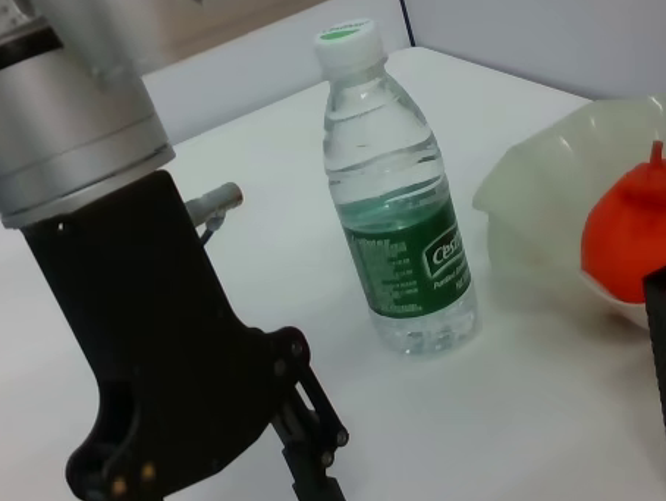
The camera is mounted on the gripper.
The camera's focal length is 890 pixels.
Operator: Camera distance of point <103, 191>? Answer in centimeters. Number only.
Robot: 25.9
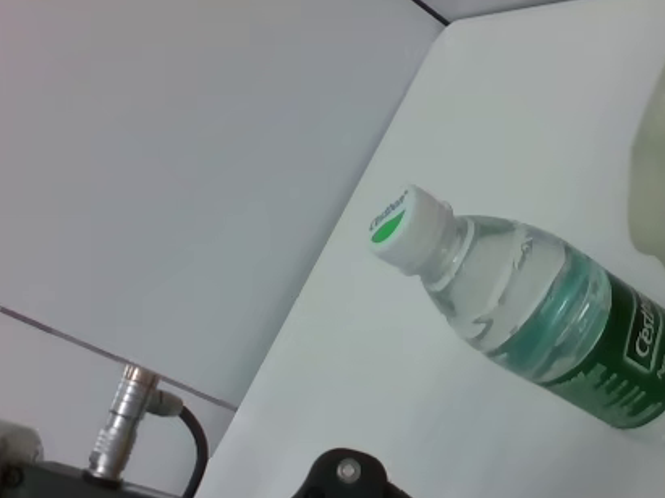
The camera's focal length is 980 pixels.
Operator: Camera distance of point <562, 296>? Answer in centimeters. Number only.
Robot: 38.6
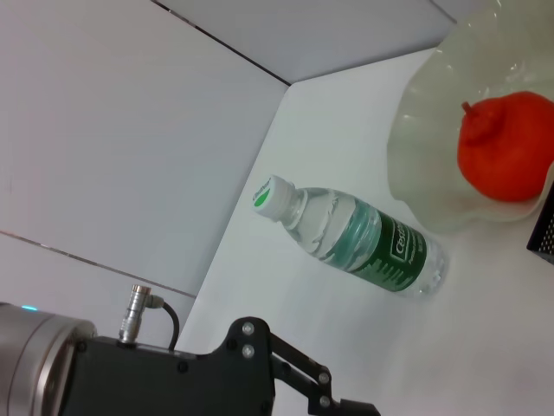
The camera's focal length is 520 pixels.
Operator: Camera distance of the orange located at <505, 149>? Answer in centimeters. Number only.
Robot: 38.8
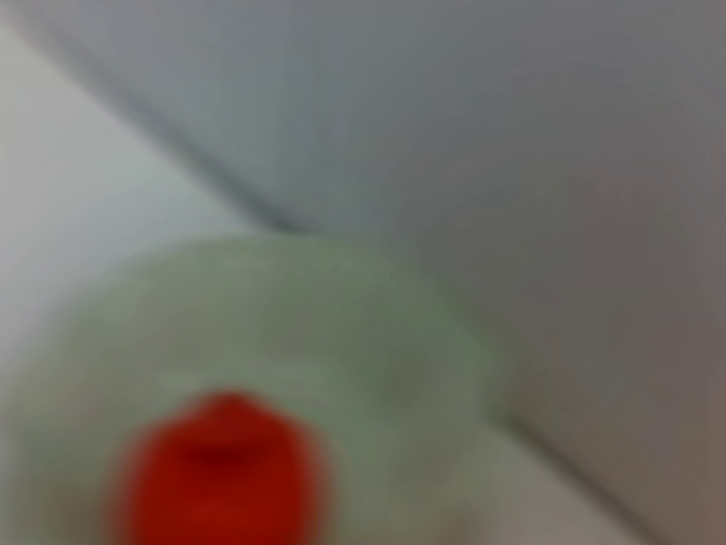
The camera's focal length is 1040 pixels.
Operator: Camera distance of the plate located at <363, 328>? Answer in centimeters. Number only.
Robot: 49.5
